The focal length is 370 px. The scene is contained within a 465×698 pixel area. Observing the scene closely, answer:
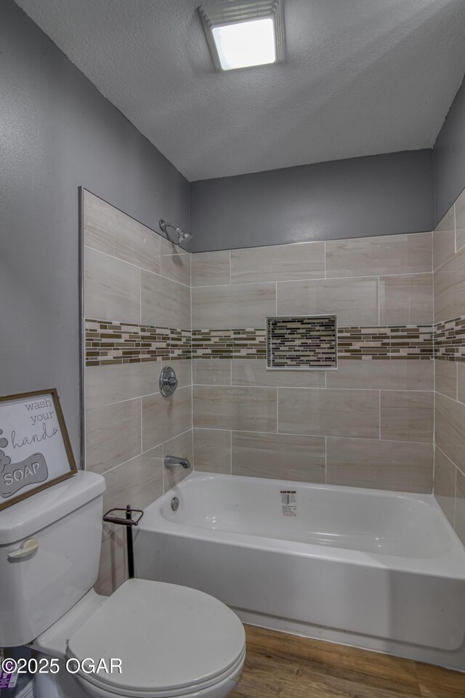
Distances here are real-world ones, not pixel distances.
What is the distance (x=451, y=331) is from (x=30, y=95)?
2048mm

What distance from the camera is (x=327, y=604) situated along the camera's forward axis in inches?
62.9

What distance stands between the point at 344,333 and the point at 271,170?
3.86 ft

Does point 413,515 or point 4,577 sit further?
point 413,515

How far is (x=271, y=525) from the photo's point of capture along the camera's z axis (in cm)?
236

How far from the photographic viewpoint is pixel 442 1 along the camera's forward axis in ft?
4.11

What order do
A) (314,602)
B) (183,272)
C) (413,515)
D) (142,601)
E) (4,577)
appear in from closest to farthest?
(4,577) → (142,601) → (314,602) → (413,515) → (183,272)

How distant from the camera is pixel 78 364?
5.05 ft

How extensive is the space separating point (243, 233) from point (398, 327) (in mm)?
1176

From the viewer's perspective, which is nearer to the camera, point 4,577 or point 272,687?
point 4,577

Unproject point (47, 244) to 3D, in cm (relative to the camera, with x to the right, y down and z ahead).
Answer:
(-69, -39, 139)

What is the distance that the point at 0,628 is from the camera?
105 centimetres

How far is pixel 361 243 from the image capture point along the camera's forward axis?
229 cm

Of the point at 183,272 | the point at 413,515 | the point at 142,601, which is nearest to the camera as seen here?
the point at 142,601

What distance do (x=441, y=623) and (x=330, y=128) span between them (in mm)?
2370

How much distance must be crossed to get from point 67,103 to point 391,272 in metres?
1.87

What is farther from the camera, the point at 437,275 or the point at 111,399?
the point at 437,275

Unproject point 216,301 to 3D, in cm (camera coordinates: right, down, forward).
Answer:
(-11, -33, 257)

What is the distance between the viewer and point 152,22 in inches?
52.3

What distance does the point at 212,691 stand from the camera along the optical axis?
103cm

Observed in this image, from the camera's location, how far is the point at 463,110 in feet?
5.34

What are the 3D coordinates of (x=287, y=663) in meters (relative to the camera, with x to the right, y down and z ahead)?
(0.23, 1.31, 1.54)

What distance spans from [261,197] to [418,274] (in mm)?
1104
